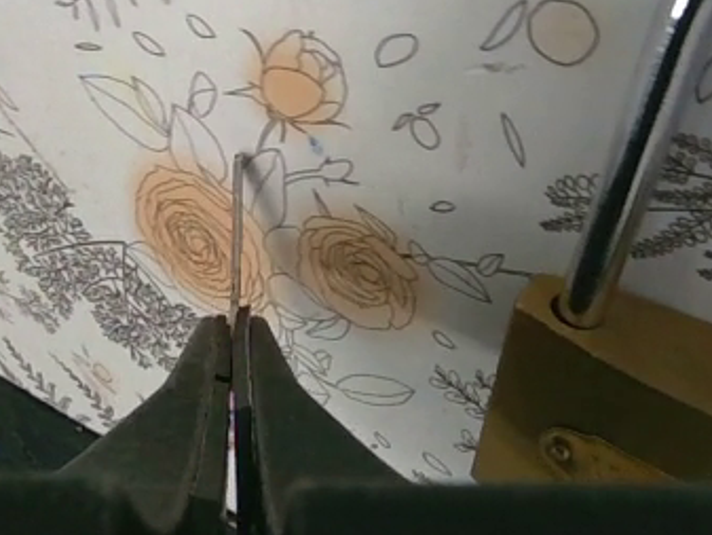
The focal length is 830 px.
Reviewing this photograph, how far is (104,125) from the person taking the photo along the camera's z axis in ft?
0.579

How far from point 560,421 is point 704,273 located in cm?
3.0

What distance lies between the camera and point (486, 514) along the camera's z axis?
0.035 metres

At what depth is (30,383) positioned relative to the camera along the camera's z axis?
29.5 cm

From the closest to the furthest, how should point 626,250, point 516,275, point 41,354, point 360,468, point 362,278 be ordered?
point 360,468, point 626,250, point 516,275, point 362,278, point 41,354

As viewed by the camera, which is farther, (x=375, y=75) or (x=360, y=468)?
(x=375, y=75)

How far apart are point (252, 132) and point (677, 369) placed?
0.264 feet

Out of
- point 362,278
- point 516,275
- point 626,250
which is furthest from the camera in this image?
point 362,278

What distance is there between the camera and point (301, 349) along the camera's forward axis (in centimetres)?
18.5

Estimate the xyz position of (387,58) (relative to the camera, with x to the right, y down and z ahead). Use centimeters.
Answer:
(0.5, -3.2, 12.7)

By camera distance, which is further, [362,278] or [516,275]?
[362,278]

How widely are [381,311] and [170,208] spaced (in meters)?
0.054

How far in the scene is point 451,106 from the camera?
126 millimetres

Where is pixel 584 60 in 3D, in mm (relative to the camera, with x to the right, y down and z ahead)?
(29, -27, 111)

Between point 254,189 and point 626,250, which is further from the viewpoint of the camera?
point 254,189

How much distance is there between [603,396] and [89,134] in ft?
0.398

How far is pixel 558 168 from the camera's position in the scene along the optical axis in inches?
4.82

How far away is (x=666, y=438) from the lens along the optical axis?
12.0 cm

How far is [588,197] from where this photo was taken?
0.123 metres

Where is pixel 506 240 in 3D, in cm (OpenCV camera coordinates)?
(2.3, -0.4, 13.5)

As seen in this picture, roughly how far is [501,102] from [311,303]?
6.7cm

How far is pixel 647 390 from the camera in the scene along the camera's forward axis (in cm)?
11.7

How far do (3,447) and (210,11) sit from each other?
29.1cm
